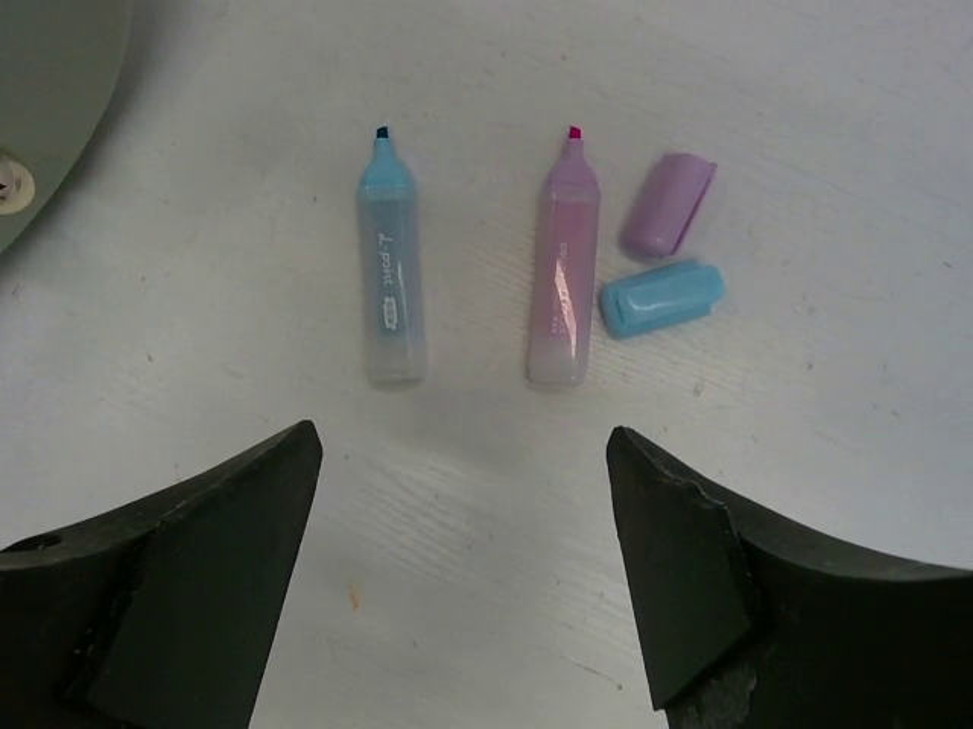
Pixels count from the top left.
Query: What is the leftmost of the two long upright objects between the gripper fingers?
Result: an uncapped blue highlighter
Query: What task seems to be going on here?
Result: probably putting caps back on highlighters
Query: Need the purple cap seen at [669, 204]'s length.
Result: Maybe 0.043 meters.
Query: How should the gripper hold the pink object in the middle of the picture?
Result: by its body, avoiding the inked tip
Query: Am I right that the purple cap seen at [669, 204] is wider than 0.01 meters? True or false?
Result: True.
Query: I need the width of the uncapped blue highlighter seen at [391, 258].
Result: Something like 0.024 meters.
